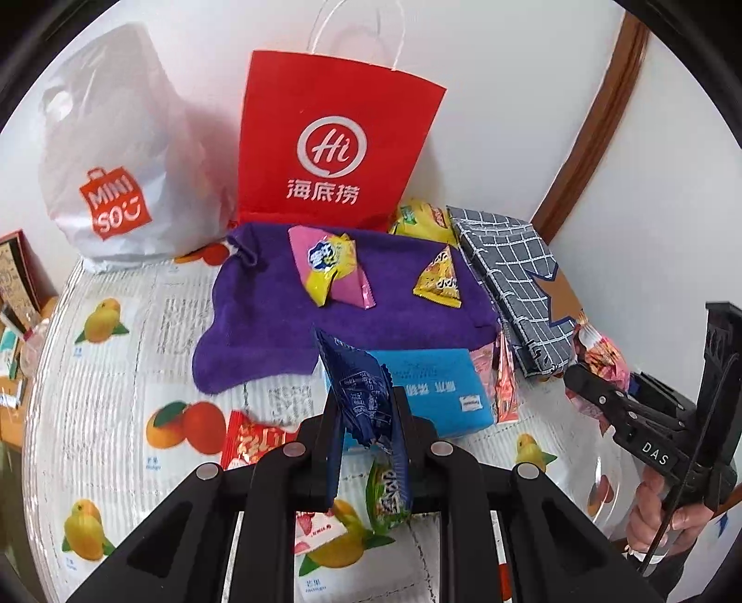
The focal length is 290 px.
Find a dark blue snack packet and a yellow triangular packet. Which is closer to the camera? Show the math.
Dark blue snack packet: pixel (359, 385), depth ~ 11.6 cm
Yellow triangular packet: pixel (440, 278), depth ~ 38.4 cm
Comparison: 11.6 < 38.4
Answer: dark blue snack packet
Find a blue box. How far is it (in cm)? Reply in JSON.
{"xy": [436, 385], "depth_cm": 24.1}
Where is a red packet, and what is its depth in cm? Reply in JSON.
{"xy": [250, 440], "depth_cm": 20.6}
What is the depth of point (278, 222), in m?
0.364
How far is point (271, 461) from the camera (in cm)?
7.1
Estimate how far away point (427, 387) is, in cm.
23.8
